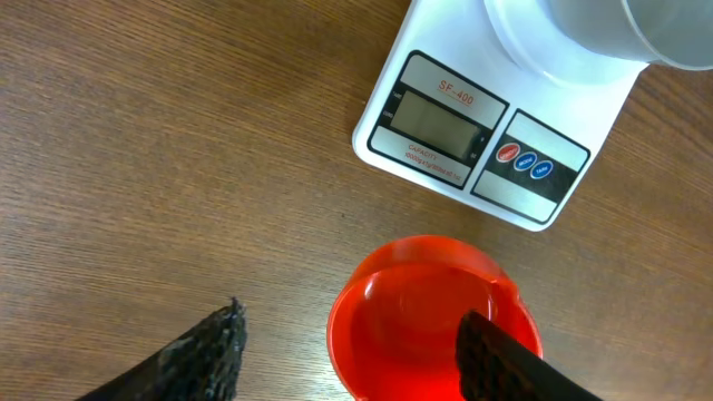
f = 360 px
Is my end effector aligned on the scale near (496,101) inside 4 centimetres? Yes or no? no
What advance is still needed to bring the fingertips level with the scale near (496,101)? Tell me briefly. About 13.5 centimetres, forward only.
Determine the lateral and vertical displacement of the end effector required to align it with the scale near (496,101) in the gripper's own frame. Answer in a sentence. It's 7.9 centimetres right and 3.3 centimetres up in the gripper's frame.
